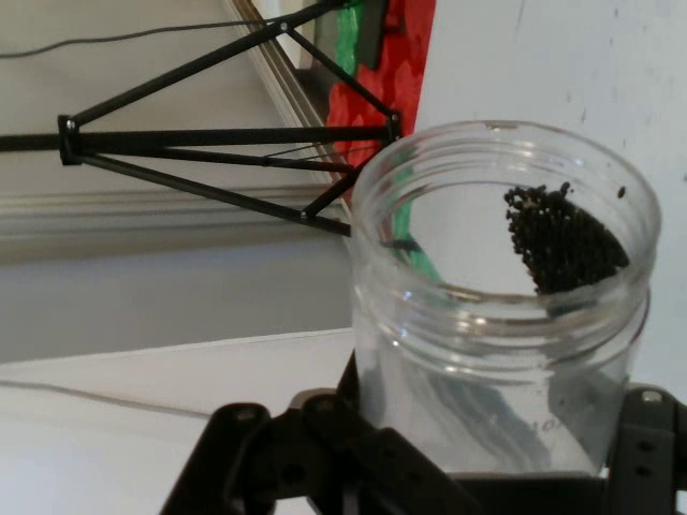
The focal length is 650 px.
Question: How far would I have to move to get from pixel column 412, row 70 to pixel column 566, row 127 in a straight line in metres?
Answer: 0.414 meters

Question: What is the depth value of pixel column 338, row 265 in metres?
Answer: 1.044 meters

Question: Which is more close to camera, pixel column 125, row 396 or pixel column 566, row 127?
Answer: pixel column 566, row 127

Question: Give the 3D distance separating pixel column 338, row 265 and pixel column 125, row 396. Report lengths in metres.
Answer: 0.397 meters

